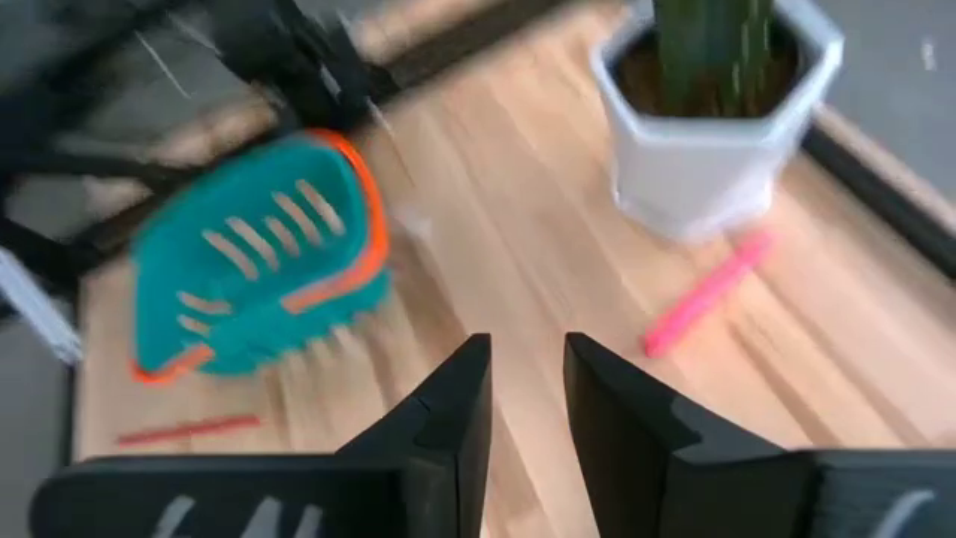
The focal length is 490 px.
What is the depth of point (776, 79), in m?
0.300
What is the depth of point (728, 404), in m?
0.337
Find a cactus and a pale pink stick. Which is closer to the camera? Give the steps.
Cactus: pixel (711, 30), depth ≈ 26.2 cm
Pale pink stick: pixel (672, 326), depth ≈ 36.7 cm
Compare the depths: 26.2 < 36.7
Answer: cactus
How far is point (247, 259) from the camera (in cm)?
49.5
